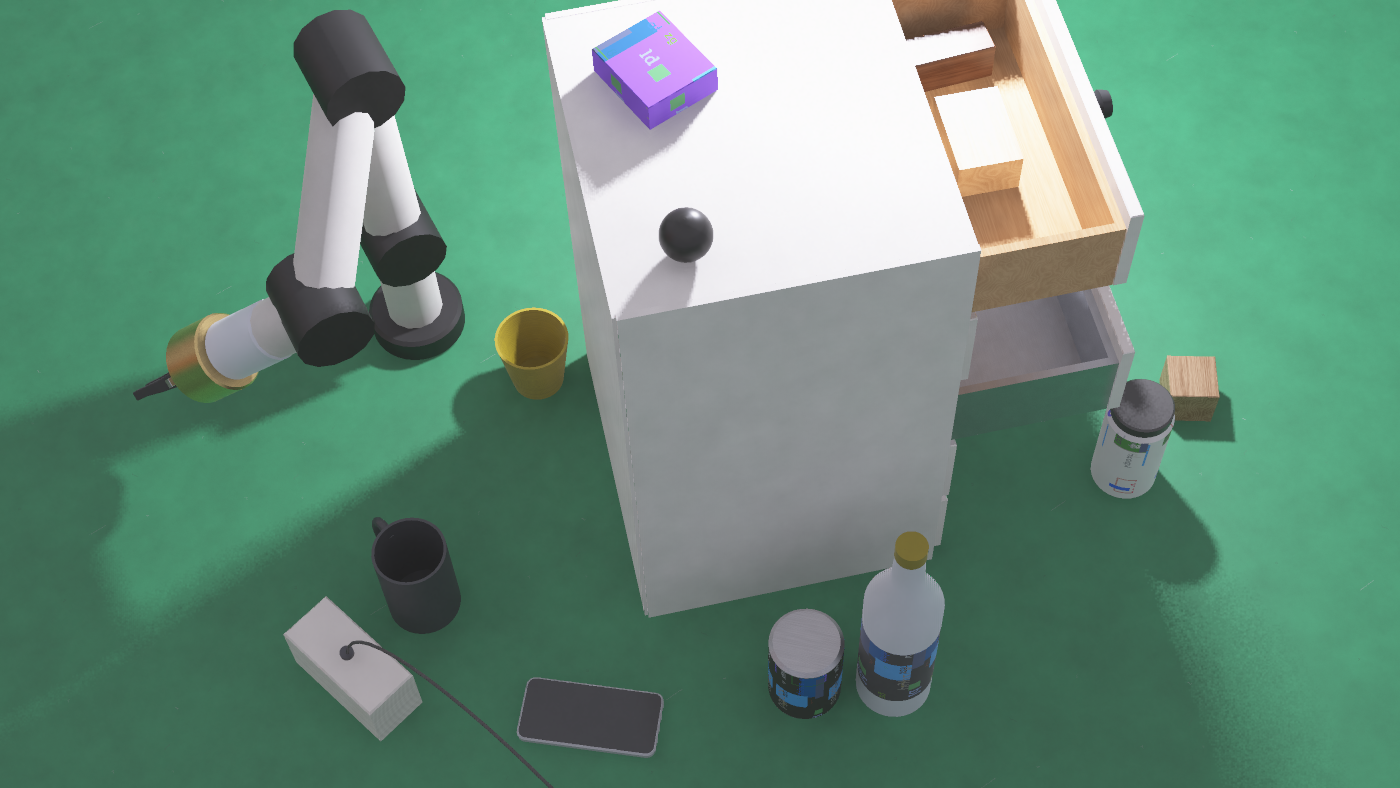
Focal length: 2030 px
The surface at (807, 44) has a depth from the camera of 1.78 meters.
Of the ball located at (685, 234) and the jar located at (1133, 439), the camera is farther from the jar.
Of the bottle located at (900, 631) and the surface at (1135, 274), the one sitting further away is the surface at (1135, 274).
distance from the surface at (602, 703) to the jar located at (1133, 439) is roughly 0.60 meters
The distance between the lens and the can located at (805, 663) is 1.96 meters.
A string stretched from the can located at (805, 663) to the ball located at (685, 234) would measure 0.52 meters.
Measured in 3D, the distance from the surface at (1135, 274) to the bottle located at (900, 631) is 0.65 meters.
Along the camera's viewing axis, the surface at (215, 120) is 2.47 meters out.
